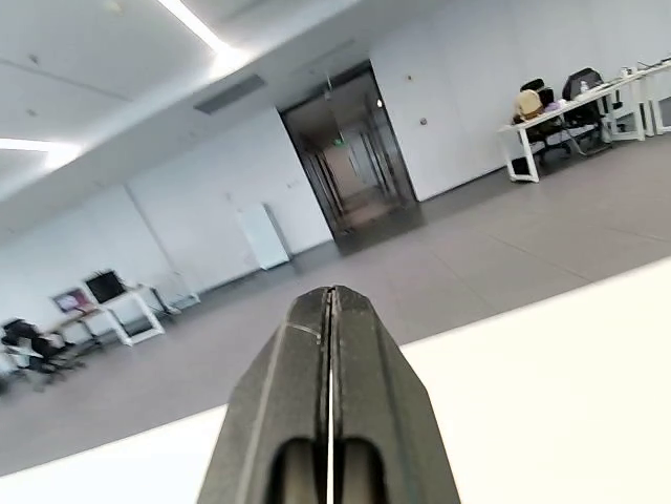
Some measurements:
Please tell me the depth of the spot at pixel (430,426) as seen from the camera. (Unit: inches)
2.3 inches
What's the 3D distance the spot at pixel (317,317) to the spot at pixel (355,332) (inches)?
0.4 inches
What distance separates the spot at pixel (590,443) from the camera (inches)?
11.0 inches
